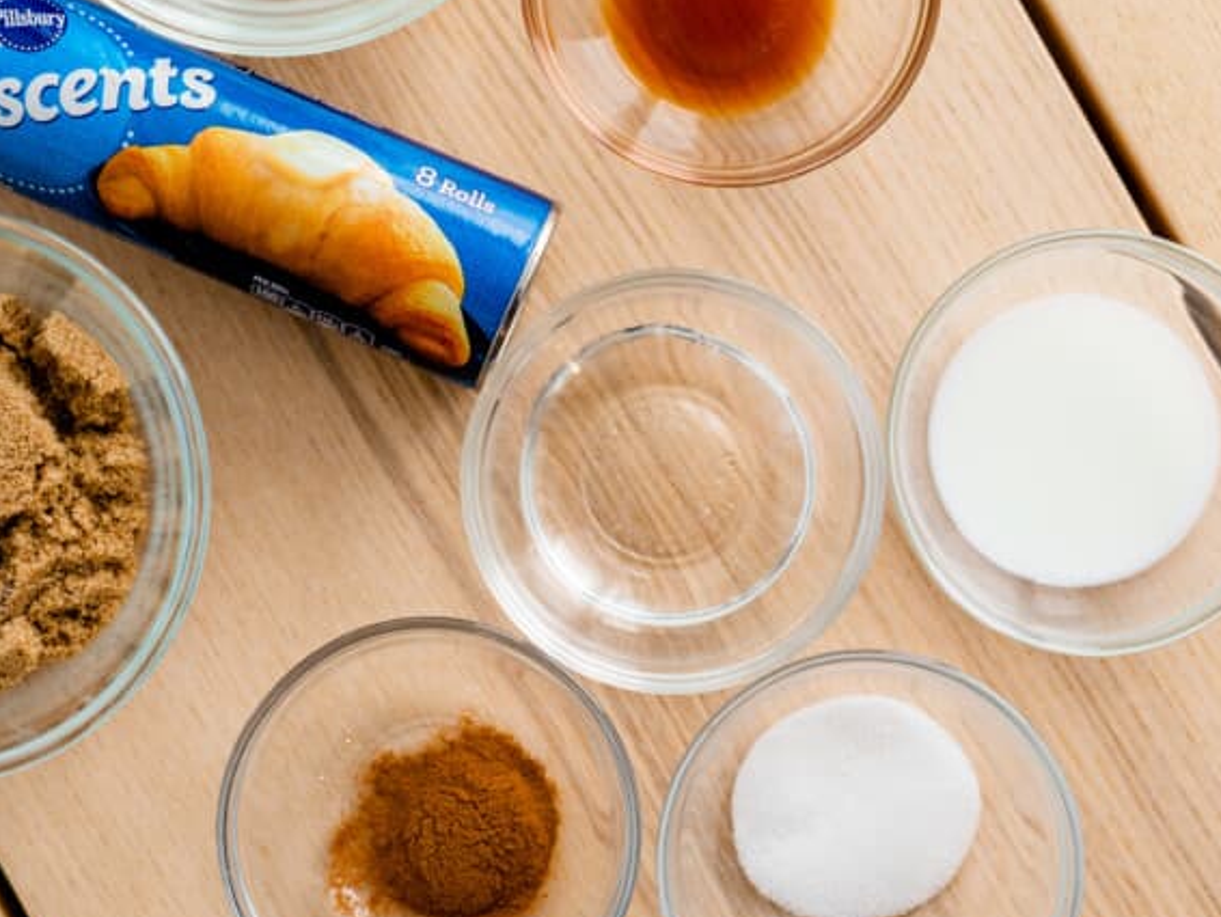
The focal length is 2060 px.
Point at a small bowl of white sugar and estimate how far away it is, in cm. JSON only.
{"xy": [1096, 439], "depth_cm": 51.3}
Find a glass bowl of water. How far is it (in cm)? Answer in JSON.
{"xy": [671, 484], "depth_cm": 52.4}
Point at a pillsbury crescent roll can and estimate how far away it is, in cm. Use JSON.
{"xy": [145, 132], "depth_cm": 48.4}
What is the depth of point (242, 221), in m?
0.486
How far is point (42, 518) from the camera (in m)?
0.490
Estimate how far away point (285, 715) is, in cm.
50.9
